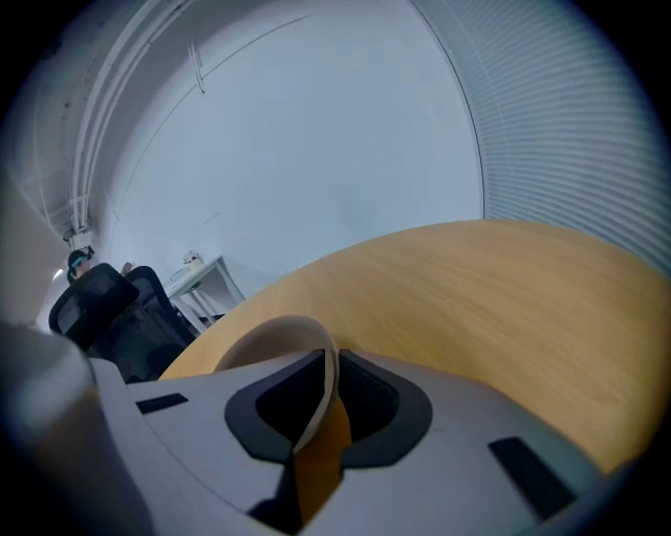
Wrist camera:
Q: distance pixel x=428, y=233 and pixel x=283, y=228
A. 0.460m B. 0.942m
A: B. 0.942m
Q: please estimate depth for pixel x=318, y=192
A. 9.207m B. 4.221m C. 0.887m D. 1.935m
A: C. 0.887m
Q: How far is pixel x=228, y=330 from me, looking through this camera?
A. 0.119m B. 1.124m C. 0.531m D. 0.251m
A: D. 0.251m
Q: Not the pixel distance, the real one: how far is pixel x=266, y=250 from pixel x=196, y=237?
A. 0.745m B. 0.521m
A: A. 0.745m
